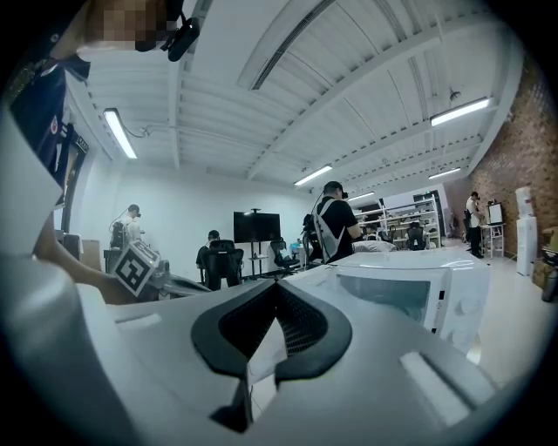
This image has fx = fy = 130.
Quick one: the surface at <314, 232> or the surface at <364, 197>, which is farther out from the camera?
surface at <364, 197>
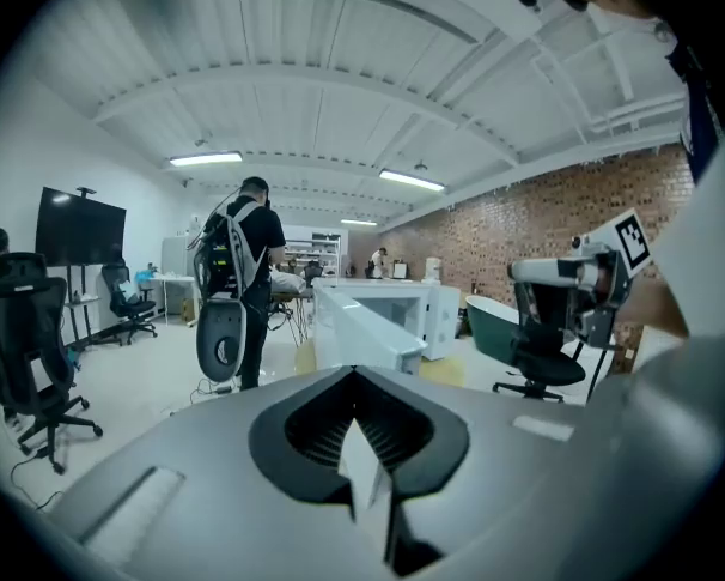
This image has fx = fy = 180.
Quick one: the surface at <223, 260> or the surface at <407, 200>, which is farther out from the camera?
surface at <407, 200>
